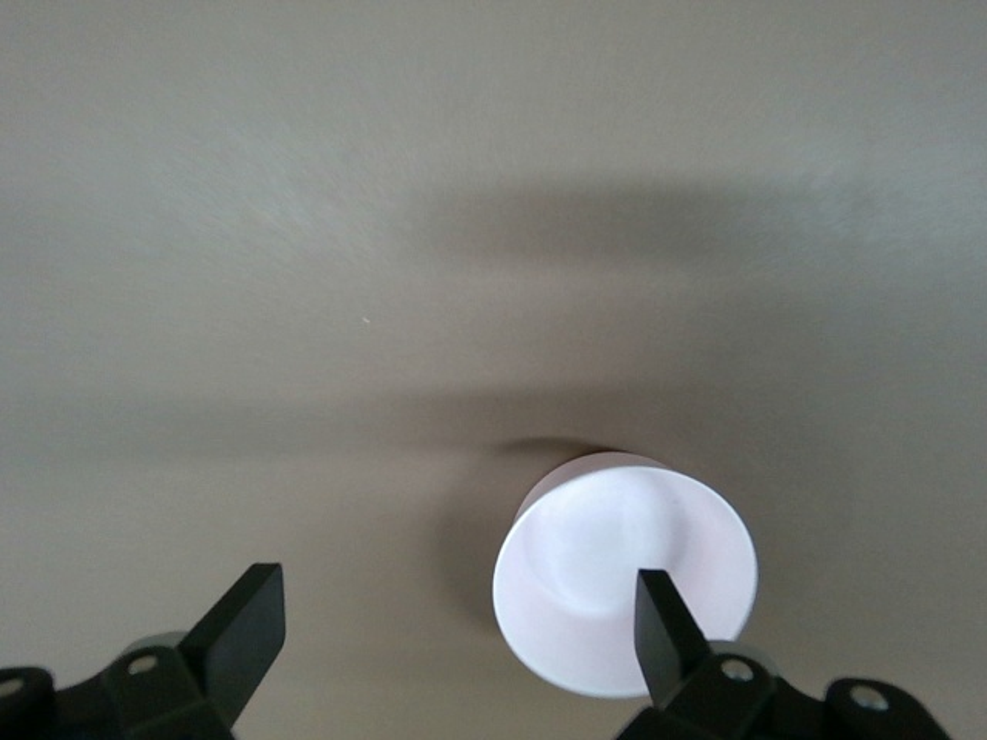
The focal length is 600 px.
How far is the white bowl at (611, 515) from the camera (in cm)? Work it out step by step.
Physical size ≈ 11.4 cm
Edge pixels: (573, 689), (676, 473)
Size in pixels = sqrt((676 - 573)^2 + (689 - 473)^2) = 239 px
Distance from the camera = focal length * physical size / size in pixels = 600 * 11.4 / 239 = 28.6 cm
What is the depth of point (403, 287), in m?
0.28
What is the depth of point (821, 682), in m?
0.34
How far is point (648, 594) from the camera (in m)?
0.14
